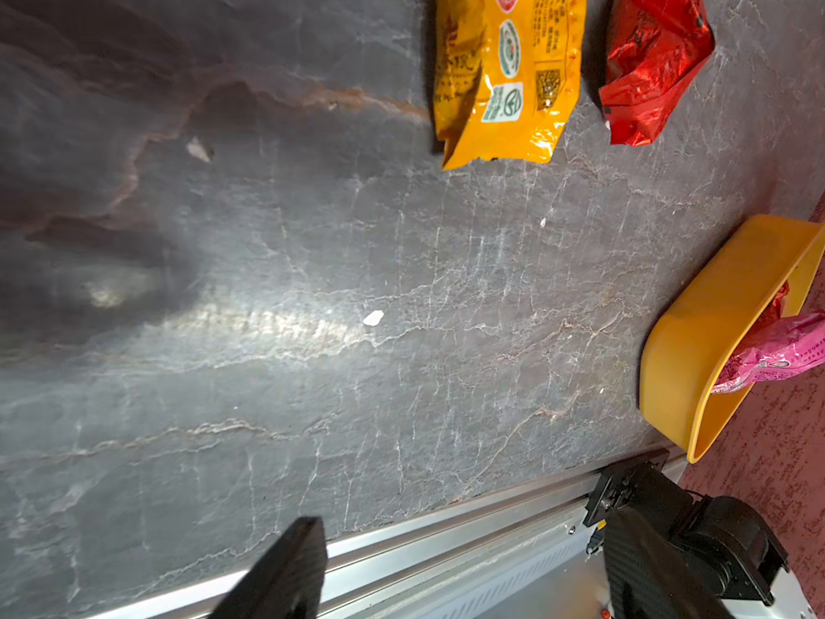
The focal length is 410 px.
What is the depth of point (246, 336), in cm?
13.6
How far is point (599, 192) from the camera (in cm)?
23.8
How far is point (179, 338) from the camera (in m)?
0.123
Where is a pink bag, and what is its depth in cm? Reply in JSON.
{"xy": [786, 347], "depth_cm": 32.7}
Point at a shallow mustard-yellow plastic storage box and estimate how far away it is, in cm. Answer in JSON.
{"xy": [773, 249], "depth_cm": 37.3}
